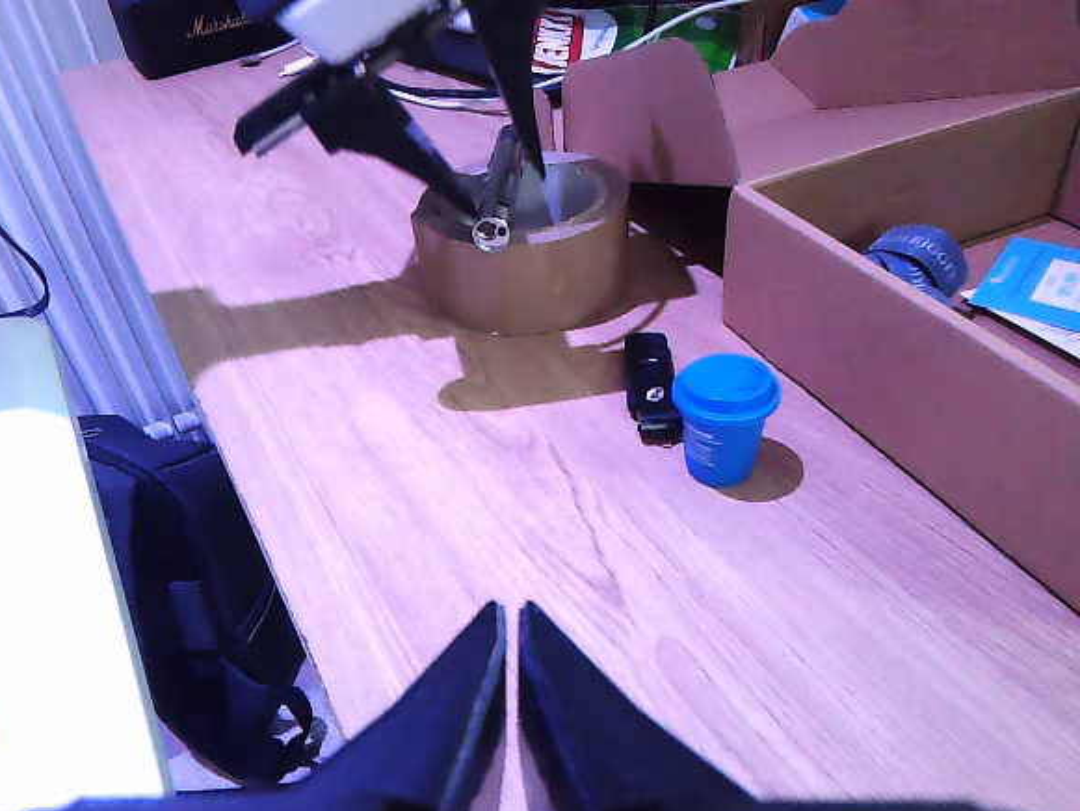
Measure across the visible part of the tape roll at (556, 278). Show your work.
Physical span ~ 10.2 cm
Opposite edges: (421, 265), (624, 229)
Span in the image = sqrt((624 - 421)**2 + (265 - 229)**2) = 206 px
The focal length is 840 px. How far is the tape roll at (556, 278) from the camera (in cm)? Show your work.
Depth = focal length * physical span / span in the image = 840 * 10.2 / 206 = 41.6 cm
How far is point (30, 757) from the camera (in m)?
0.264
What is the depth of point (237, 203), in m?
0.575
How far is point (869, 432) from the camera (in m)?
0.330
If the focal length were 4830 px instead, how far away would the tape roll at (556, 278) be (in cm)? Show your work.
Depth = focal length * physical span / span in the image = 4830 * 10.2 / 206 = 239.2 cm
